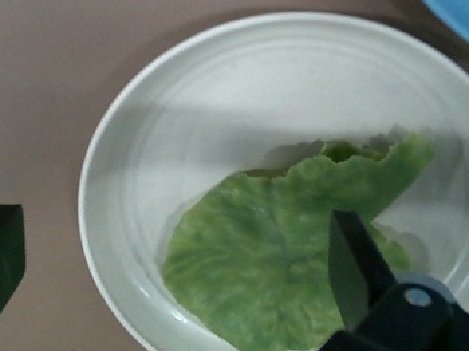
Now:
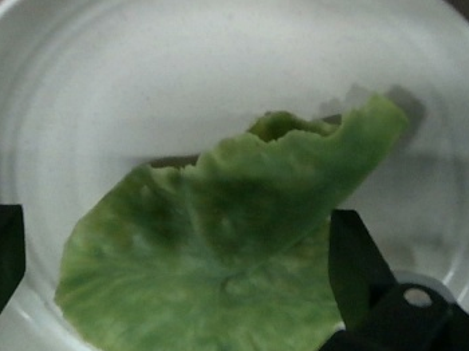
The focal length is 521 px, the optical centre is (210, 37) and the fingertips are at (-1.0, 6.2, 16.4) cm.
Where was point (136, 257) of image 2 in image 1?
[226, 241]
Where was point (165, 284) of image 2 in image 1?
[242, 264]
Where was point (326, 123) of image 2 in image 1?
[375, 151]
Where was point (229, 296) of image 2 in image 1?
[291, 275]
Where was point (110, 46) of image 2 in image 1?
[221, 85]
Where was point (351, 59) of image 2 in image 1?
[396, 106]
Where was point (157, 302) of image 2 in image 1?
[233, 277]
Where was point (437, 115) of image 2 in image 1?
[455, 150]
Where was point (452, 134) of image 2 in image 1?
[465, 164]
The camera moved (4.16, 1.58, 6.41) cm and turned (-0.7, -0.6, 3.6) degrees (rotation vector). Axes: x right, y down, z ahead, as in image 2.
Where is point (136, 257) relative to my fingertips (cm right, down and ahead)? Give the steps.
Same point in image 1: (226, 241)
Lens distortion: small
Without the rotation = (226, 241) rotated by (0.7, 0.6, -3.6) degrees = (244, 232)
Shift in x = 244 - 136 = 108 px
Pixels from centre = 244 - 210 = 34 px
Depth = (focal length × move right - pixels from centre × move ahead) / shift = (521 × 4.16 - 34 × 6.41) / 108 = (2167.36 - 217.94) / 108 = 1949.42 / 108 = 18.1 cm
Right of the camera = (x - centre x) × depth / focal length = (136 - 210) × 18.1 / 521 = -2.6 cm
Down from the camera = (y - centre y) × depth / focal length = (257 - 37) × 18.1 / 521 = 7.6 cm
Offset = (right, down, depth) - fingertips = (-2.6, 7.6, 18.1) - (-1.0, 6.2, 16.4) = (-1.6, 1.4, 1.7) cm
Would the fingertips close on that exact spot? no
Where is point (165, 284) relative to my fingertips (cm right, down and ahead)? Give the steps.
Same point in image 1: (242, 264)
Lens distortion: small
Without the rotation = (242, 264) rotated by (0.7, 0.6, -3.6) degrees = (261, 254)
Shift in x = 261 - 165 = 96 px
Pixels from centre = 261 - 210 = 51 px
Depth = (focal length × move right - pixels from centre × move ahead) / shift = (521 × 4.16 - 51 × 6.41) / 96 = (2167.36 - 326.91) / 96 = 1840.45 / 96 = 19.2 cm
Right of the camera = (x - centre x) × depth / focal length = (165 - 210) × 19.2 / 521 = -1.7 cm
Down from the camera = (y - centre y) × depth / focal length = (284 - 37) × 19.2 / 521 = 9.1 cm
Offset = (right, down, depth) - fingertips = (-1.7, 9.1, 19.2) - (-1.0, 6.2, 16.4) = (-0.7, 2.9, 2.8) cm
Would the fingertips close on that exact spot? no
